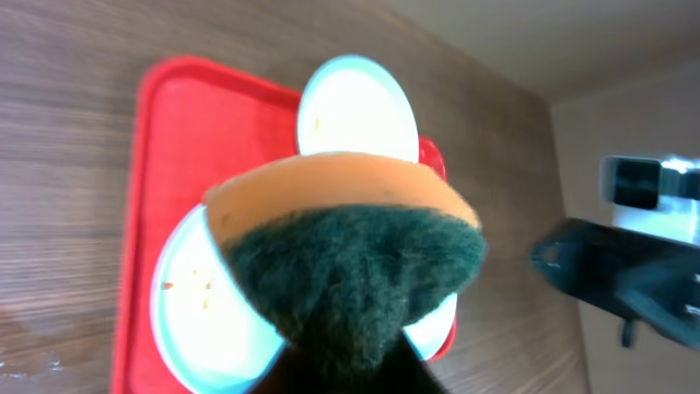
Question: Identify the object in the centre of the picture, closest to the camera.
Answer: It is a sponge with an orange side and a dark green scrubbing side.

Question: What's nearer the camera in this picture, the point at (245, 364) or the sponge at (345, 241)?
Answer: sponge at (345, 241)

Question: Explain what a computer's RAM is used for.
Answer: RAM temporarily holds the data and programs that the computer is currently using.

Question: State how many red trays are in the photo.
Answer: There is one red tray.

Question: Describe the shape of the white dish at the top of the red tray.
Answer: The white dish is round.

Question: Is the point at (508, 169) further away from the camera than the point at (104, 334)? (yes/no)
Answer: Yes

